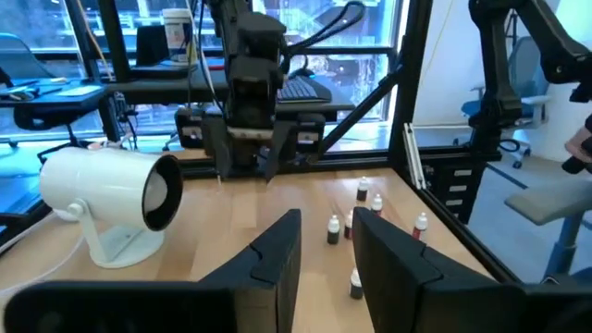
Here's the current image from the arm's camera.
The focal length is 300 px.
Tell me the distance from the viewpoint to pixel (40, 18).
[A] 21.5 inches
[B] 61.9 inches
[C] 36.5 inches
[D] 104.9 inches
D

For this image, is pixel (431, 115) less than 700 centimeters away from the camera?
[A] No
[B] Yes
B

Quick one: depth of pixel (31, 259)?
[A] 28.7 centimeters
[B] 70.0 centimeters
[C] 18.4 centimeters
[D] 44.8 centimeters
D

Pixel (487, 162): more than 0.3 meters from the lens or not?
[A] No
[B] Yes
B

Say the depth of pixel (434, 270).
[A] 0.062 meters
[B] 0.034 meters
A

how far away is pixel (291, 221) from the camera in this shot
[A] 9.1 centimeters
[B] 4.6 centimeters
A

